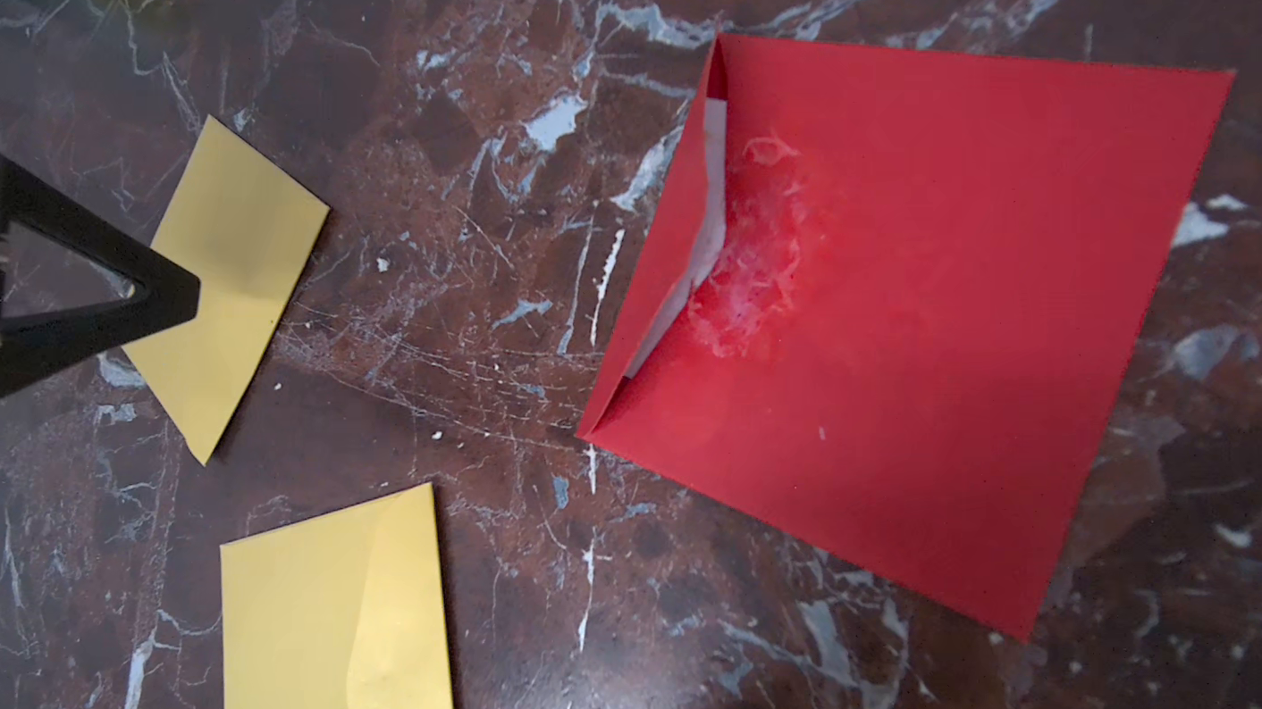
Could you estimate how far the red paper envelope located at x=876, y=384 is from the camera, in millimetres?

136 mm

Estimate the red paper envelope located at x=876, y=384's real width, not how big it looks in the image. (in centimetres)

11.0 cm

